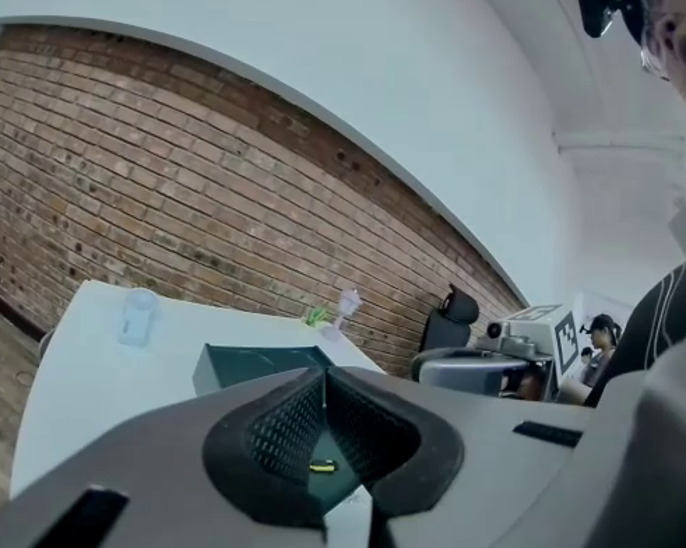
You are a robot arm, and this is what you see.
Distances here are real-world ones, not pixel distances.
spatial distance the point at column 479, row 119 to the point at column 426, row 264 - 31.5 inches
larger camera distance the point at column 386, row 88 or the point at column 426, row 264 - the point at column 426, row 264
the point at column 355, row 232 observed depth - 34.0 inches
